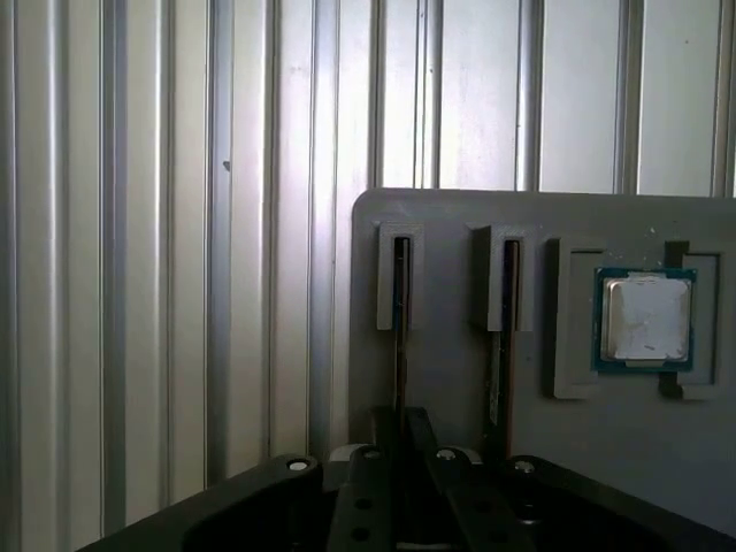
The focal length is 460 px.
Input: Find the depth of the plate near (460,369). In centimetres, please.
Output: 16.9 centimeters
Input: Please report the distance between the lens and the square chip near (646,319). In centimetres, please.
Output: 15.9 centimeters
Input: What distance is the spot at pixel (20,282) from the camera at, in centimetres?
Output: 17.2 centimeters
Input: How far into the scene is the ram near (400,312), counting from the camera, in centimetres?
Output: 15.2 centimeters
Input: How far is the ram near (400,312) from the square chip near (646,319), in centimetres?
Output: 8.8 centimeters
